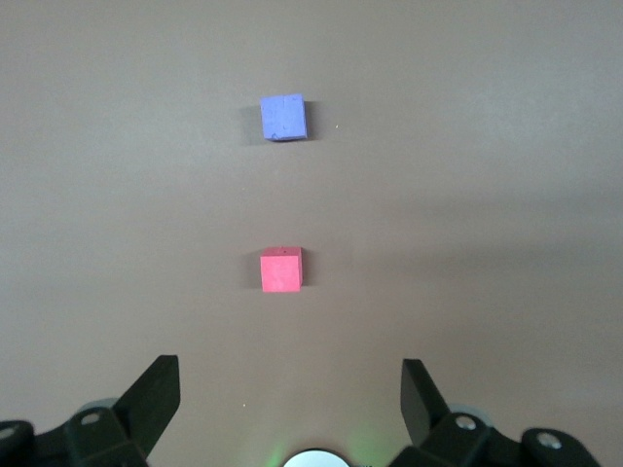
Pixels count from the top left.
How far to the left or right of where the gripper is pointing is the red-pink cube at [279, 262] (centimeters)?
4.5 centimeters to the left
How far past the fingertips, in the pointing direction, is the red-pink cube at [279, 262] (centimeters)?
43.1 centimeters
